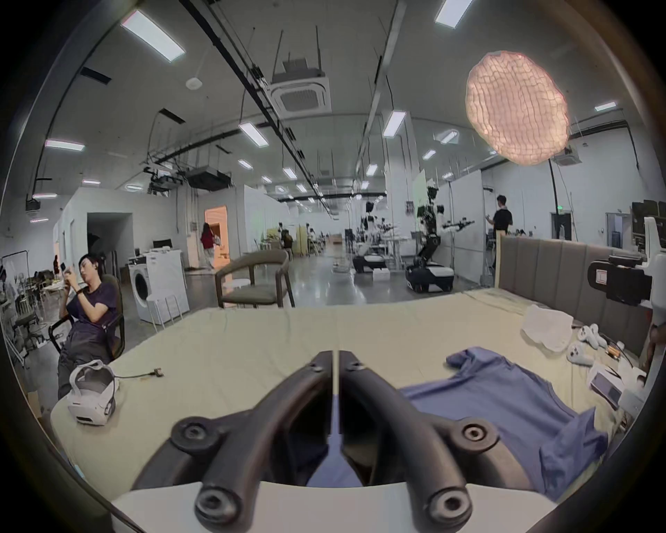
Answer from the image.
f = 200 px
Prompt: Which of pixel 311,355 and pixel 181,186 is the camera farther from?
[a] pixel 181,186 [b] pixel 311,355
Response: a

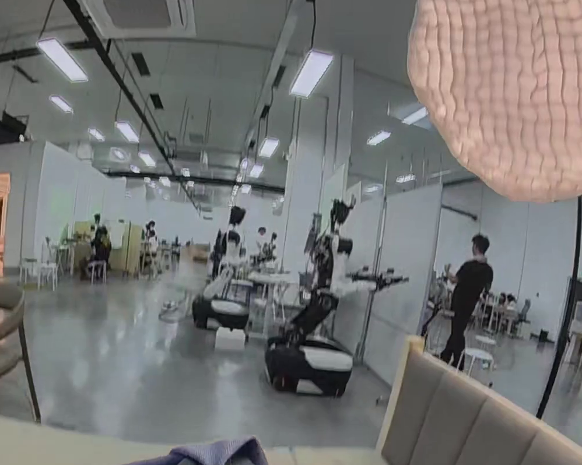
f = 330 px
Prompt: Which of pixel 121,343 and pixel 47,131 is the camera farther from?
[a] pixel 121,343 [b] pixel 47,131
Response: b

